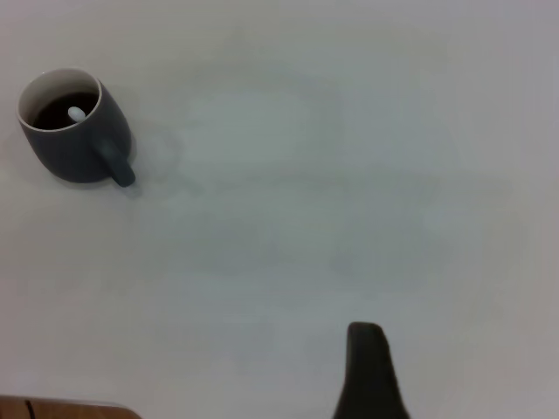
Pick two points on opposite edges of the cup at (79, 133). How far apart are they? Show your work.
Physical size: about 9.2 cm
Opposite edges: (39, 159), (119, 108)
Apparent size = sqrt((119 - 39)^2 + (159 - 108)^2) = 95 px
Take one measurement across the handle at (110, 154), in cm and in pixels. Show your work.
Physical size: about 5.5 cm
Opposite edges: (99, 137), (130, 184)
Apparent size = sqrt((130 - 99)^2 + (184 - 137)^2) = 56 px
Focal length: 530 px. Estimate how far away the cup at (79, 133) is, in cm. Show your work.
Depth = focal length * physical size / apparent size = 530 * 9.2 / 95 = 51.3 cm
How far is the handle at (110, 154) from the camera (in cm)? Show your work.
Depth = focal length * physical size / apparent size = 530 * 5.5 / 56 = 52.1 cm
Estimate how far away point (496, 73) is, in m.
0.616
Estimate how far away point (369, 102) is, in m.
0.598
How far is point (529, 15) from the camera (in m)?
0.662
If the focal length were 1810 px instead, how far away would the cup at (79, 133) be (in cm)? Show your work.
Depth = focal length * physical size / apparent size = 1810 * 9.2 / 95 = 175.3 cm
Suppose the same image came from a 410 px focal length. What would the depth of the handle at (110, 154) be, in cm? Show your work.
Depth = focal length * physical size / apparent size = 410 * 5.5 / 56 = 40.3 cm
